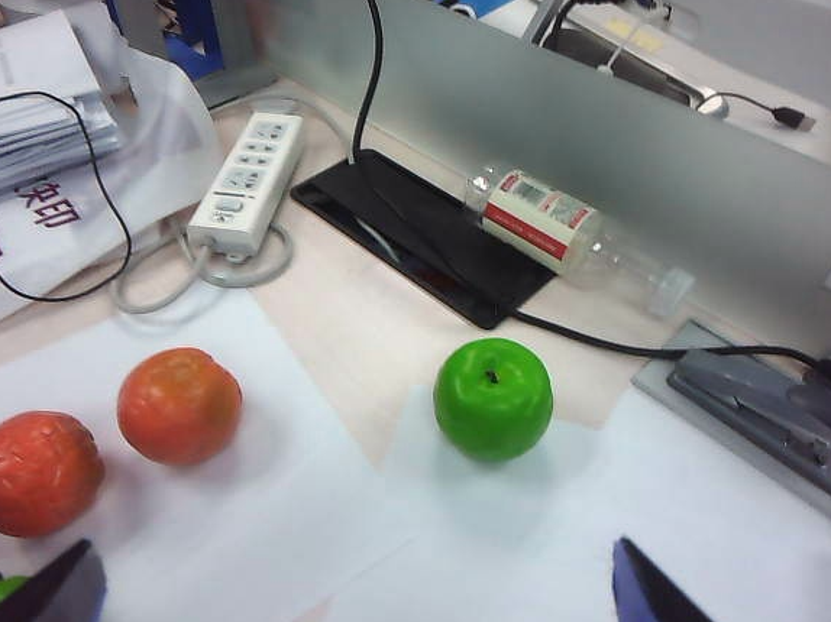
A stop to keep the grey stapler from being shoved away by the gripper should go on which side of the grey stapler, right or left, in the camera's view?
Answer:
right
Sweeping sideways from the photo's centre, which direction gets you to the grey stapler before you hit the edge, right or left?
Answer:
right
